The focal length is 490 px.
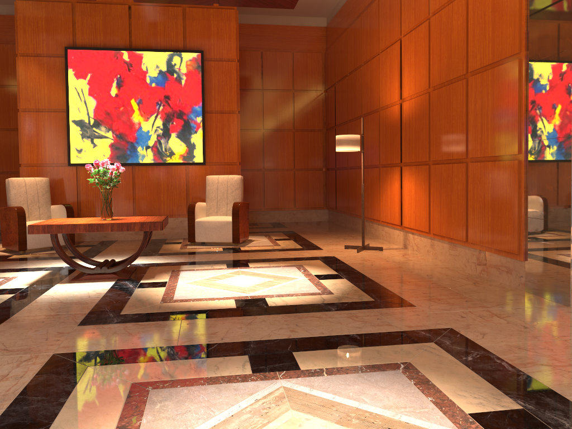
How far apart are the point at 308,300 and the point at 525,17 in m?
2.76

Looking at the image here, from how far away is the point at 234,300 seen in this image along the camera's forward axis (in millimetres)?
3764

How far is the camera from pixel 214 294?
3.96 meters

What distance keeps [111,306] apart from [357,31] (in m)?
6.03

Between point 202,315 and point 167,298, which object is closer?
point 202,315

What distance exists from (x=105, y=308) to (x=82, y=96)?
464 cm

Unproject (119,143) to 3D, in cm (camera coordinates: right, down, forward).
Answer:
(-248, -77, 738)

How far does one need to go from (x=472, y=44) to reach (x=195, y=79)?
430 centimetres

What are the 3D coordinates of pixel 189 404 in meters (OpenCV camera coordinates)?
(-0.40, 0.87, 2.05)

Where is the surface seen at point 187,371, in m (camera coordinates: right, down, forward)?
(-0.48, 0.86, 2.40)

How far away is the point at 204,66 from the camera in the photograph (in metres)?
7.60

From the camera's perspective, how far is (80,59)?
23.8ft

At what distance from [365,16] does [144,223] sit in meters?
4.92

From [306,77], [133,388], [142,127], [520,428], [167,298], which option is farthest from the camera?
[306,77]

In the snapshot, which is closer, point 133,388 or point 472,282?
point 133,388

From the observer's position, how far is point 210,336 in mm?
2920

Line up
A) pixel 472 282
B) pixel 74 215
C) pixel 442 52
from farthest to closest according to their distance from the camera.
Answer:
pixel 74 215 > pixel 442 52 > pixel 472 282

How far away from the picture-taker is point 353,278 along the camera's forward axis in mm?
4520

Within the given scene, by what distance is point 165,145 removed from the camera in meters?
7.48

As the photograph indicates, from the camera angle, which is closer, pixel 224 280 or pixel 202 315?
pixel 202 315

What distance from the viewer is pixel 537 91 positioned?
3750mm

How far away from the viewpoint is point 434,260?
5.41 m

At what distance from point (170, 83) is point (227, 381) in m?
5.96
